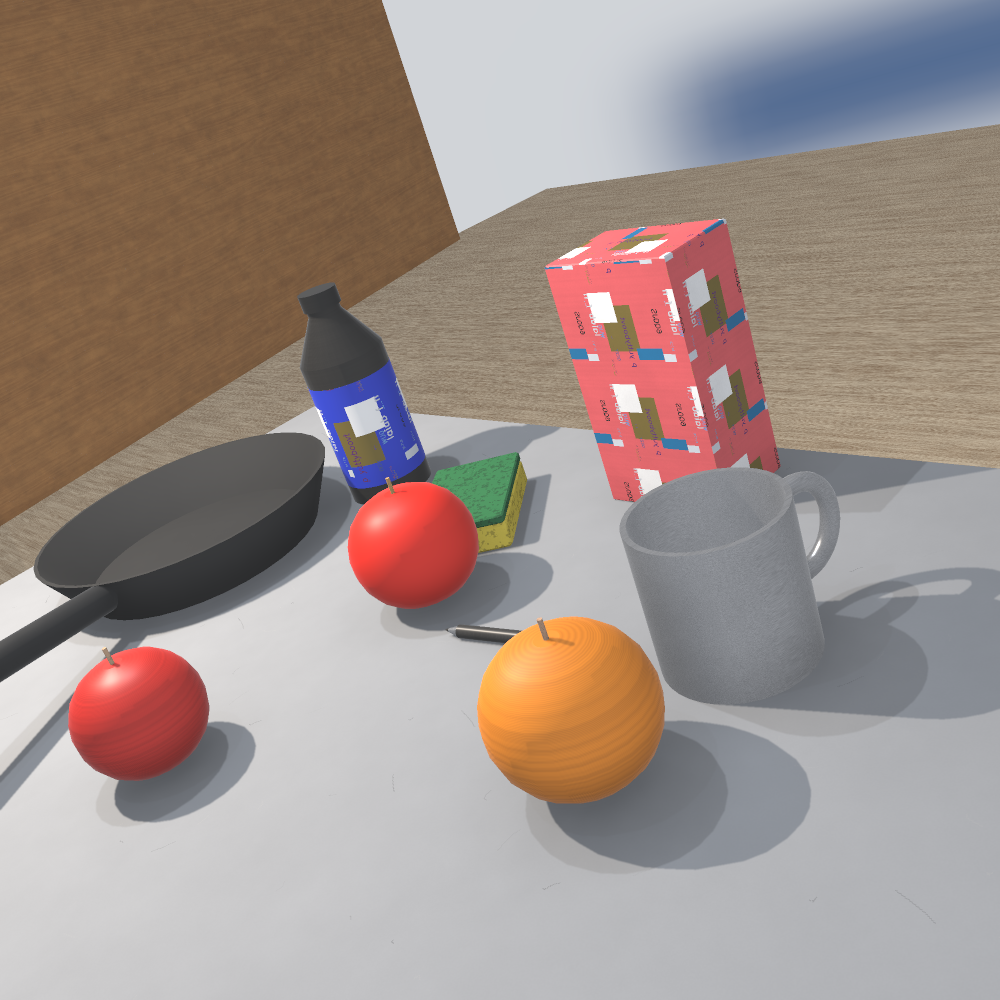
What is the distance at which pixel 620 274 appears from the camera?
2.001 feet

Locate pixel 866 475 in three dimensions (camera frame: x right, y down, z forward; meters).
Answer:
(0.220, -0.015, 0.640)

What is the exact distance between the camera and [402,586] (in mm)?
628

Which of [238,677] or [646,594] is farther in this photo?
[238,677]

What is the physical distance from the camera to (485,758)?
1.683 ft

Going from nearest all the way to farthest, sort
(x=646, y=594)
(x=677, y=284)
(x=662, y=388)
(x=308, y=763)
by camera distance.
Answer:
(x=646, y=594), (x=308, y=763), (x=677, y=284), (x=662, y=388)

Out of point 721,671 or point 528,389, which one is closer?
point 721,671

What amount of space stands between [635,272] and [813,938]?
14.38 inches

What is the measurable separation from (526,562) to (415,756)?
0.18 meters

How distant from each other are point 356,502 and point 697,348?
1.130 feet

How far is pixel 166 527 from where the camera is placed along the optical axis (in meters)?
0.93

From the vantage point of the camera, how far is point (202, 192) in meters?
4.71

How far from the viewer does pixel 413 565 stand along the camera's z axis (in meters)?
0.62

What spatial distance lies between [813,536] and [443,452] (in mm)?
373

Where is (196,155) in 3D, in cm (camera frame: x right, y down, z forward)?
(-133.1, -151.1, 467.9)

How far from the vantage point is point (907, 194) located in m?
4.14

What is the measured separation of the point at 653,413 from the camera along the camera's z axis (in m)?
0.65
